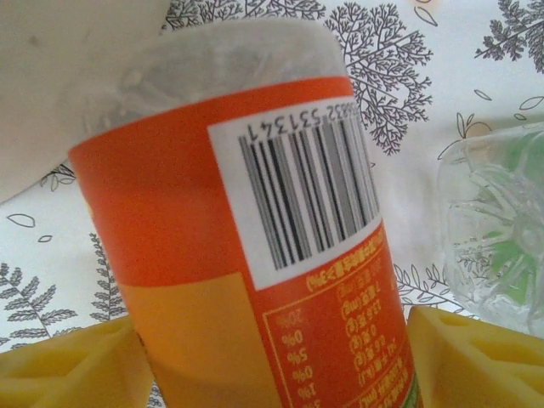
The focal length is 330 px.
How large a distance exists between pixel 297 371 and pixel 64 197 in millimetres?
94

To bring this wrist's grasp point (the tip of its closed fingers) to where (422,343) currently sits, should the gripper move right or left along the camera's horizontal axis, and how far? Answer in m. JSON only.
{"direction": "right", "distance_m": 0.035}

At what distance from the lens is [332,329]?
2.24 inches

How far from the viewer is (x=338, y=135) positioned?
2.50 inches

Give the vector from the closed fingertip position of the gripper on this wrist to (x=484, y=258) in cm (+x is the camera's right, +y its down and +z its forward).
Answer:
(7.3, -1.5, 2.2)

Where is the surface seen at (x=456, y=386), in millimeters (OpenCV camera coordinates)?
(37, 37, 66)

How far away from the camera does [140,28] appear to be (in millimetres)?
91

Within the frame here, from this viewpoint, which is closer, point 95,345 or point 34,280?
point 95,345

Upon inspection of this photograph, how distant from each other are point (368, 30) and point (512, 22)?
0.051m

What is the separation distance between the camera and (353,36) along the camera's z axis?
0.359 feet

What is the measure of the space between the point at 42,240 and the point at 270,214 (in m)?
0.093

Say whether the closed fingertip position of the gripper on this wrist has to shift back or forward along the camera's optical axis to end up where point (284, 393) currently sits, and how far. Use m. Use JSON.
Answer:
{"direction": "back", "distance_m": 0.038}

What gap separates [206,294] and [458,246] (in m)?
0.097

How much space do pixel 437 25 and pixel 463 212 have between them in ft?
0.211

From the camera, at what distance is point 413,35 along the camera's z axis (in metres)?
0.111

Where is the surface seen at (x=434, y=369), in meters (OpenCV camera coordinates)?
(0.037, 0.038, 0.075)

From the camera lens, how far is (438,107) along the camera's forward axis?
0.112 metres

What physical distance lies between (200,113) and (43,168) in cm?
7.2

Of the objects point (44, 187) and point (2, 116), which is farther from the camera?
point (44, 187)

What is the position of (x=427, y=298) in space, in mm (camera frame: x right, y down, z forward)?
(54, 33, 116)

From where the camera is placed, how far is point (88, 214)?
0.108 m

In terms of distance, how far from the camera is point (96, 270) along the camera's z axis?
109 mm

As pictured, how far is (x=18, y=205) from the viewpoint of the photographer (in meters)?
0.106

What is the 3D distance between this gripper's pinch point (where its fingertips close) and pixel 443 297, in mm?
62

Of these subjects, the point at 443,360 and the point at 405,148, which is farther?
the point at 405,148
